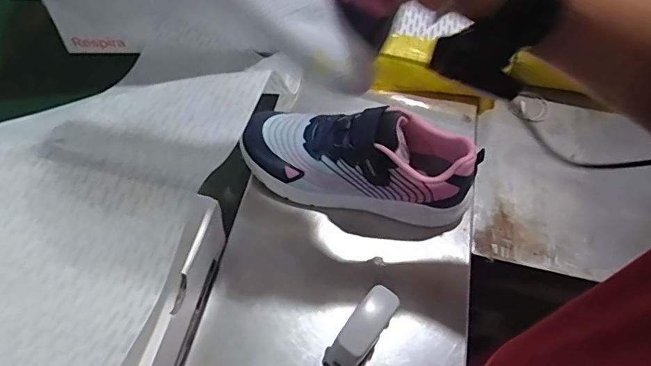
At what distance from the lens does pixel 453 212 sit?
0.55 metres

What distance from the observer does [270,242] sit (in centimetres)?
53.2

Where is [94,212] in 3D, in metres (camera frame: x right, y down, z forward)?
(-0.220, 0.028, 0.452)

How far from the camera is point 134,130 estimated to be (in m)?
0.51

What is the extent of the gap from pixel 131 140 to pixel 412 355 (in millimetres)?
363

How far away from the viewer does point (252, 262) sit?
51.2 cm

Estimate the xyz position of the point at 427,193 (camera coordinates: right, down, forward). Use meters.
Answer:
(0.107, 0.011, 0.496)

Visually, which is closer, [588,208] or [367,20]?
[367,20]

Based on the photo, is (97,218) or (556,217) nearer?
(97,218)

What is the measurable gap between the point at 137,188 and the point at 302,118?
198 millimetres

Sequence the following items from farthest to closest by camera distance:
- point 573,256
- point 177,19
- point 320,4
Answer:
1. point 177,19
2. point 573,256
3. point 320,4

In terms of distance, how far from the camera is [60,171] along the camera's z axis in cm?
45.2

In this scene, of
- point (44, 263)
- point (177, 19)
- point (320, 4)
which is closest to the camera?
point (320, 4)

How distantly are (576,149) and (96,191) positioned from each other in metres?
0.60

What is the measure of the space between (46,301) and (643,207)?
2.220 ft

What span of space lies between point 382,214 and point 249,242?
155 mm

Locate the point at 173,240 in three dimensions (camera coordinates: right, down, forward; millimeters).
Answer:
(-144, 55, 450)

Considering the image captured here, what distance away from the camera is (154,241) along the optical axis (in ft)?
1.48

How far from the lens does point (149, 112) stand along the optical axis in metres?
0.54

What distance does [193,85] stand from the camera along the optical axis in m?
0.57

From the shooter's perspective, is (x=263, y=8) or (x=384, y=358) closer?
(x=263, y=8)

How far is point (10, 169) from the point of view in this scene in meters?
0.44

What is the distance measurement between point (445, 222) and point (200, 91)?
0.32m
